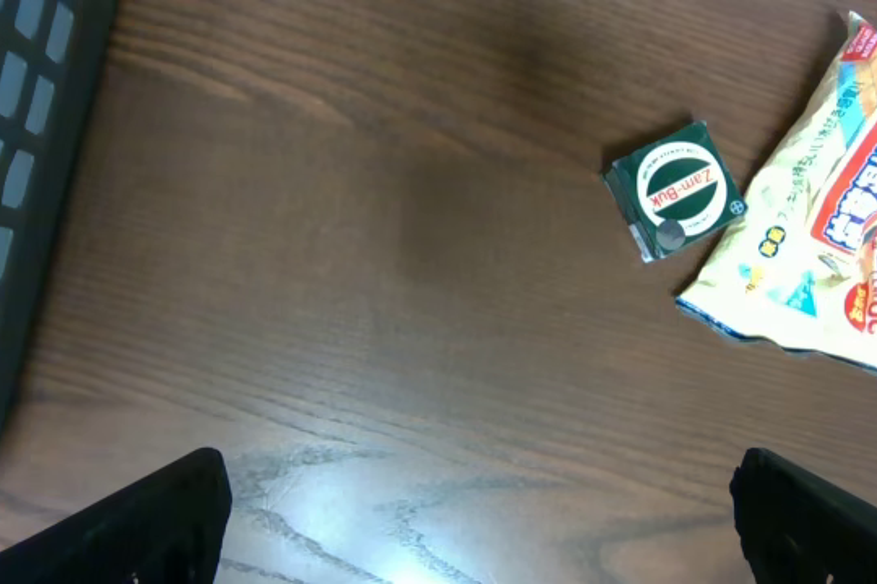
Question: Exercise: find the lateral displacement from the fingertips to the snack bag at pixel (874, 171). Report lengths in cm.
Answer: 21.7 centimetres to the right

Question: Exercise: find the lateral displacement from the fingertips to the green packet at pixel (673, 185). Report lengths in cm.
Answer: 11.4 centimetres to the right

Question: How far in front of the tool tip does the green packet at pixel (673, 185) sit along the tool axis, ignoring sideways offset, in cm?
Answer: About 23.2 centimetres

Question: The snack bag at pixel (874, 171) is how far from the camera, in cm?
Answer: About 28.5 centimetres

